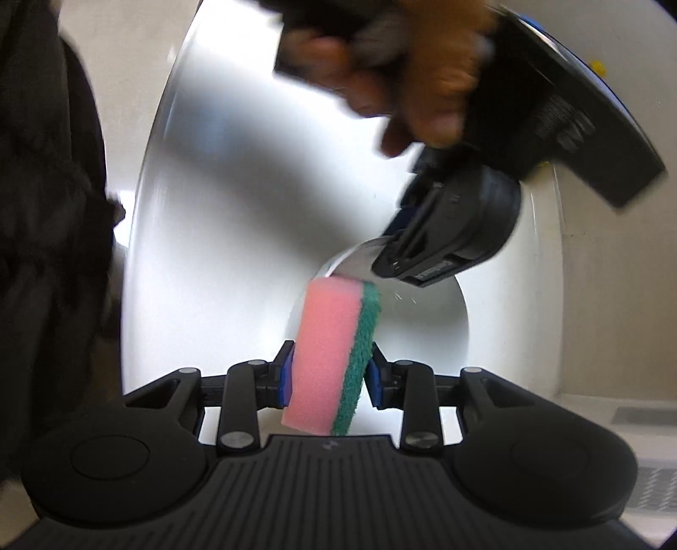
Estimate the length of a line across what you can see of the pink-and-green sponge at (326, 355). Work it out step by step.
Physical span ≈ 2.9 cm
Edges: (294, 349), (368, 363)
Span in pixels = √((368 - 294)² + (363 - 349)²) = 75 px
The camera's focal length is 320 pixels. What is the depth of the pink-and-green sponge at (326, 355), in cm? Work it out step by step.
Distance from the camera = focal length · physical span / span in pixels = 320 · 2.9 / 75 = 12.4 cm
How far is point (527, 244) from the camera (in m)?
0.417
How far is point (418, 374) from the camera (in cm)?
9.0
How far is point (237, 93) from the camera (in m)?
0.231
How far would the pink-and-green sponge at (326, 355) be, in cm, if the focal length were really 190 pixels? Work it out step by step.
Distance from the camera = focal length · physical span / span in pixels = 190 · 2.9 / 75 = 7.3 cm
